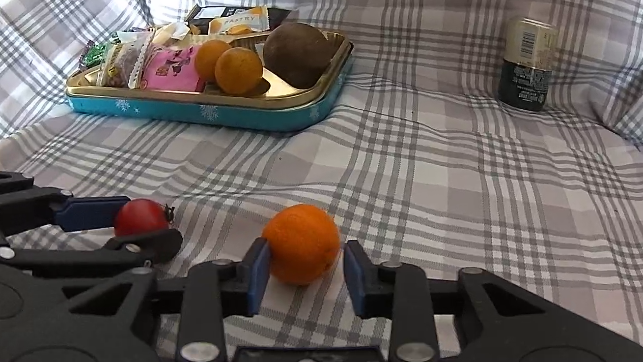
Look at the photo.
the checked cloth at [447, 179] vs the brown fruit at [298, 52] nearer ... The checked cloth
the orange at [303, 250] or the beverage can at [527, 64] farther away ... The beverage can
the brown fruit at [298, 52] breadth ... 2.3 inches
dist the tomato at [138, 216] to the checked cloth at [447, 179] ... 8.0 inches
